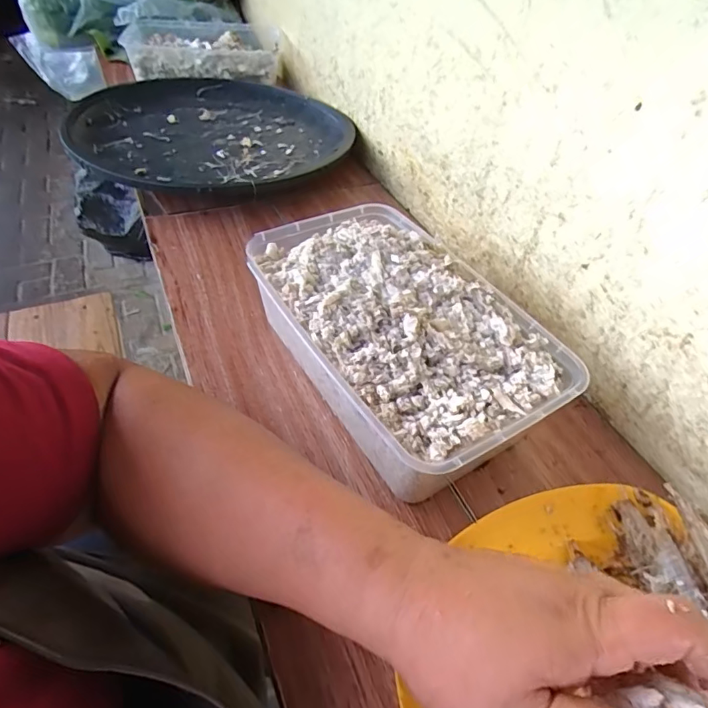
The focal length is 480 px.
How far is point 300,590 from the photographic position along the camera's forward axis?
234 mm

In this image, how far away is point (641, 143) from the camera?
12.71 inches

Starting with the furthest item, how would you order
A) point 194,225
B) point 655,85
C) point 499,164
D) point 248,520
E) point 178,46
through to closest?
point 178,46
point 194,225
point 499,164
point 655,85
point 248,520

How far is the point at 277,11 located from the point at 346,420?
767mm

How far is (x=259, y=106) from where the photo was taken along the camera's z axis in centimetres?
74.0

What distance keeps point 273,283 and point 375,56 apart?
38.7 cm

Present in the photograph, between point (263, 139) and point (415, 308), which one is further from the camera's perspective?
point (263, 139)

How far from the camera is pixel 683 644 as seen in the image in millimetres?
189

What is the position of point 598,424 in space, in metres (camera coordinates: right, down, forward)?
(0.205, 0.059, 0.410)

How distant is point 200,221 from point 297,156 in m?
0.17

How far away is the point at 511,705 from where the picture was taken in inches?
7.26

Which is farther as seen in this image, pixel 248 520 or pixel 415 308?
pixel 415 308

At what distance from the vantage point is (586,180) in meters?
0.37

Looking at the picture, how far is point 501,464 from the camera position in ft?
1.23

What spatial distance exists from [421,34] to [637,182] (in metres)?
0.30

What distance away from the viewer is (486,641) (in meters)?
0.20

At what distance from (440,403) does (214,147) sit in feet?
1.67

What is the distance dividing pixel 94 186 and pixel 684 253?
1.68 metres

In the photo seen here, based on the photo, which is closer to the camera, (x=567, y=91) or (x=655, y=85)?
(x=655, y=85)

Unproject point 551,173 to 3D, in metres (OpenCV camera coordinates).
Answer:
(0.163, -0.150, 0.397)

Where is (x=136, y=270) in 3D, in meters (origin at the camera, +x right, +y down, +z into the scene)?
(-0.727, -0.281, 1.595)

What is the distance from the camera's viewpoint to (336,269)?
14.78 inches

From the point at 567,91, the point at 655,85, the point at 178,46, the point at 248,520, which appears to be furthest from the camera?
the point at 178,46
